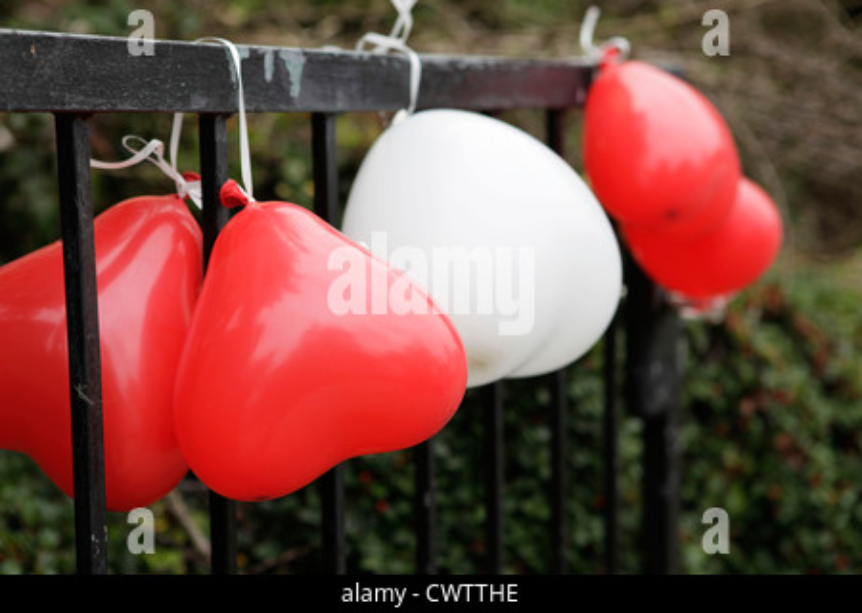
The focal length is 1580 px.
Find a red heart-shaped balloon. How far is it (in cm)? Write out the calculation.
Location: (305, 355)
Edge pixels: (179, 435), (416, 290)
Size in pixels = sqrt((416 - 179)^2 + (435 - 290)^2) = 278 px
Actual size: about 20.8 cm
Distance from the camera = focal length * actual size / size in pixels = 1580 * 20.8 / 278 = 118.2 cm
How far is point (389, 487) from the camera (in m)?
2.143
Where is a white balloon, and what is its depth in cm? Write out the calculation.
Location: (491, 238)
Edge pixels: (385, 131), (594, 341)
Size in pixels = sqrt((594 - 385)^2 + (341 - 131)^2) = 296 px
Actual size: about 25.5 cm
Distance from the camera = focal length * actual size / size in pixels = 1580 * 25.5 / 296 = 136.1 cm
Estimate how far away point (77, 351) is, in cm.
117.9
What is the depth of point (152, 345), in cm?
121.6
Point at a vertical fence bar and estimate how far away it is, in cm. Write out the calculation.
Location: (558, 405)
Edge pixels: (554, 110), (558, 573)
Size in pixels = sqrt((558 - 554)^2 + (573 - 110)^2) = 463 px
Actual size: about 53.5 cm
Distance from the camera = focal length * actual size / size in pixels = 1580 * 53.5 / 463 = 182.6 cm
